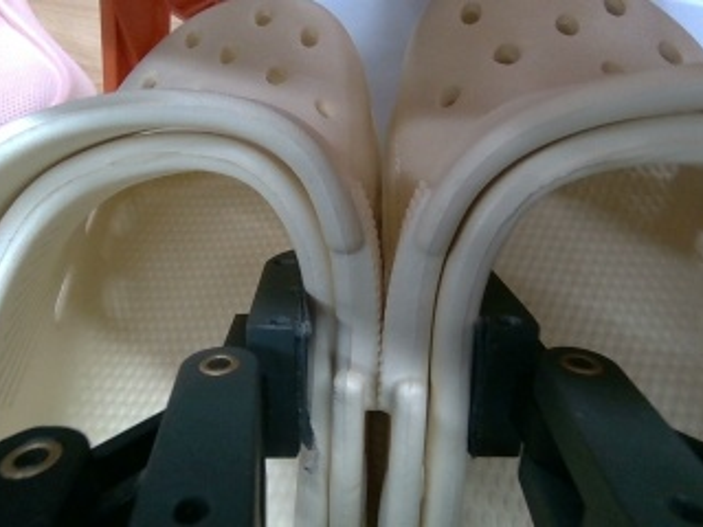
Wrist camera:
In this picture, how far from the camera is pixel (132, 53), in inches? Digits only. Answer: 7.0
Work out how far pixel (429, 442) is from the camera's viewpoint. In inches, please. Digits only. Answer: 3.4
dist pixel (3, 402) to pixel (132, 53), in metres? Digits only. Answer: 0.136
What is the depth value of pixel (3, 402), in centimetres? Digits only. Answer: 10.1
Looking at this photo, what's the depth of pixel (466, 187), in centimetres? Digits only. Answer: 7.2
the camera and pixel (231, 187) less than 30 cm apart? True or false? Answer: true
